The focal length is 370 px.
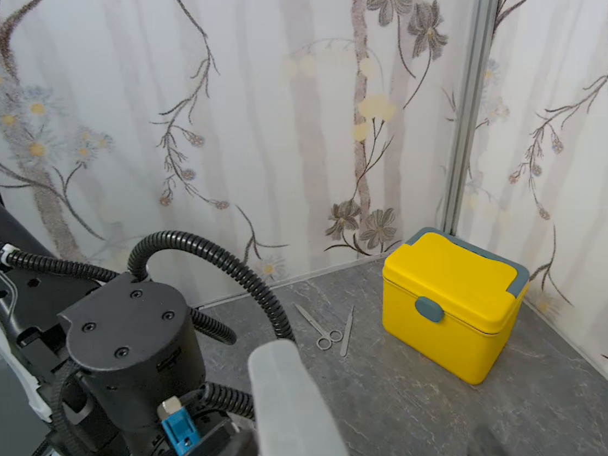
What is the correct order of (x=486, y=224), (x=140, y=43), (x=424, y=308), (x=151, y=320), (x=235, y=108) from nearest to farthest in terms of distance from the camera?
1. (x=151, y=320)
2. (x=424, y=308)
3. (x=140, y=43)
4. (x=235, y=108)
5. (x=486, y=224)

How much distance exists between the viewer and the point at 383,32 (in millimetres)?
693

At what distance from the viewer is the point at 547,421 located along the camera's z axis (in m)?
0.517

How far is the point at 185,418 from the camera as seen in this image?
0.162 m

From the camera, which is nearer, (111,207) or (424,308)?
(424,308)

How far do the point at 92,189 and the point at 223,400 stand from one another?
2.064 ft

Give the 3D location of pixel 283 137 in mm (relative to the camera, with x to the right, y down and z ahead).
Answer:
(-32, -163, 739)

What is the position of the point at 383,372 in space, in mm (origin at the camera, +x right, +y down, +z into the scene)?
(142, 236, 626)

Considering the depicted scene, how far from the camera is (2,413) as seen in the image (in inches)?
25.39

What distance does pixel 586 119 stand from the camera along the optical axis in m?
0.561

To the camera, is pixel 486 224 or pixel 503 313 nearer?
pixel 503 313

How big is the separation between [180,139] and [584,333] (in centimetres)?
80.7

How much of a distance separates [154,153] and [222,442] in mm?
630

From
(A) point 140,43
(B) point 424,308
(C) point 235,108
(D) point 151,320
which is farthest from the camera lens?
(C) point 235,108

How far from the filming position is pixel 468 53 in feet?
2.447

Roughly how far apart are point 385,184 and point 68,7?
614 mm

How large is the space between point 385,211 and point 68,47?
0.643m

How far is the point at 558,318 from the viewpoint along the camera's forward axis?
66.5 centimetres

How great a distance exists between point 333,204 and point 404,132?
0.215m

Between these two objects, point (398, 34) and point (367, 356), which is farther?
point (398, 34)

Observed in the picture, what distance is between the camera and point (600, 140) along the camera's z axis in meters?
0.543

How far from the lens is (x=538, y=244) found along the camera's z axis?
687 millimetres

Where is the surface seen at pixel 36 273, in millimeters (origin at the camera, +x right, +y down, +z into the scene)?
(-209, 35, 326)
